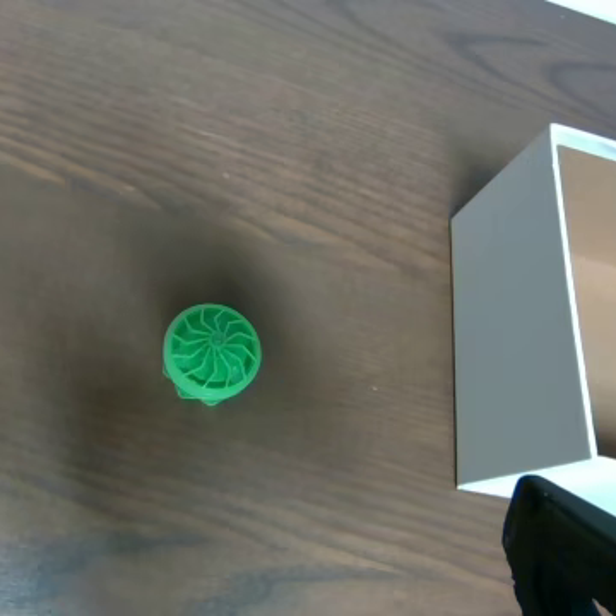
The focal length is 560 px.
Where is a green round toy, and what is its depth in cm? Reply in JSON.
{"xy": [213, 341], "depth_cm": 29.0}
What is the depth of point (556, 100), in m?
0.473
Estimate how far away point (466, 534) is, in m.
0.307
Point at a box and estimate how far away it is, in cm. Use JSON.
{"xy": [615, 238], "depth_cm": 37.5}
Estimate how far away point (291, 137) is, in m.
0.393
